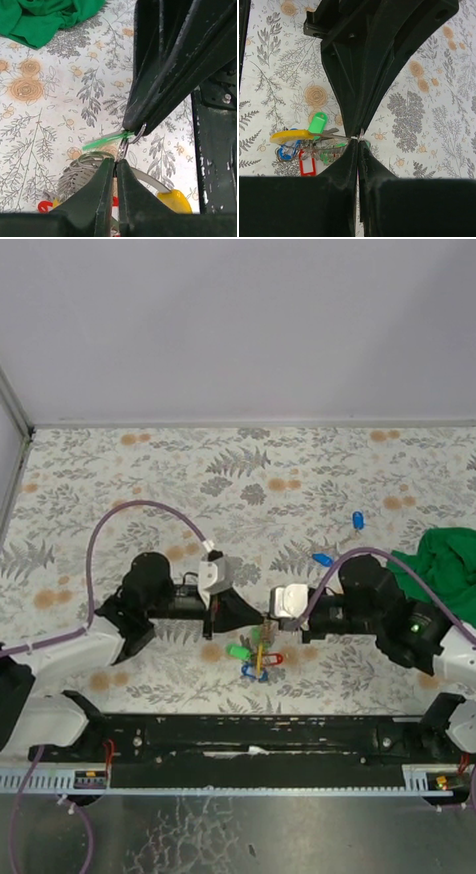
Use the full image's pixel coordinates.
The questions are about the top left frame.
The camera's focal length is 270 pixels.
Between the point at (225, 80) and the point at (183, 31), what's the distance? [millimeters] ~344 mm
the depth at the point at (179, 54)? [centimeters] Looks like 11.5 cm.
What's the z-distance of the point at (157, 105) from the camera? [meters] Its depth is about 0.129 m.
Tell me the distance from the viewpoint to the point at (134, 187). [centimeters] About 9.9 cm from the camera.
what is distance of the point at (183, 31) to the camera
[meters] About 0.112 m from the camera.
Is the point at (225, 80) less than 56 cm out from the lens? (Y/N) Y
